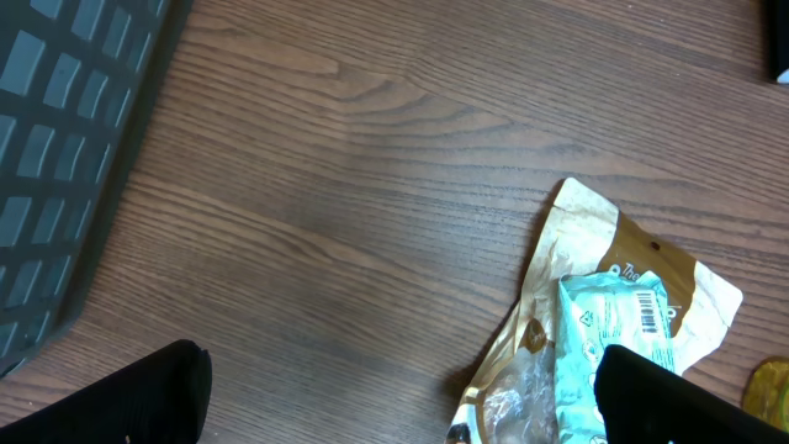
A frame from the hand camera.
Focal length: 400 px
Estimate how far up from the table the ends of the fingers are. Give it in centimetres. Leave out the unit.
19.3
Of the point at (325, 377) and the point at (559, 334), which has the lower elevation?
point at (325, 377)
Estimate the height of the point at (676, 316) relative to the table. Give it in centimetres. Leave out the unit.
2.4
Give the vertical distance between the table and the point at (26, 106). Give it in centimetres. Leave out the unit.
11.3
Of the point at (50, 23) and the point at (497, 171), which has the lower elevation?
point at (497, 171)
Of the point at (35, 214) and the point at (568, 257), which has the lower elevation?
point at (568, 257)
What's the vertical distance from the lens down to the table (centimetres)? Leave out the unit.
28.9
